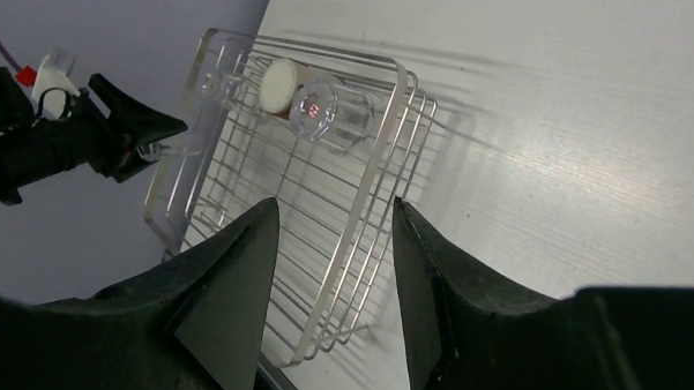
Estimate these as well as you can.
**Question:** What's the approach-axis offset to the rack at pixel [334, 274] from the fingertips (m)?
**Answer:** 0.096

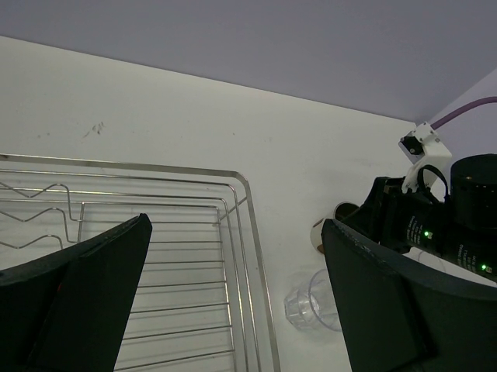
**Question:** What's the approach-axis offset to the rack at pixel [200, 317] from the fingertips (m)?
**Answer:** 0.047

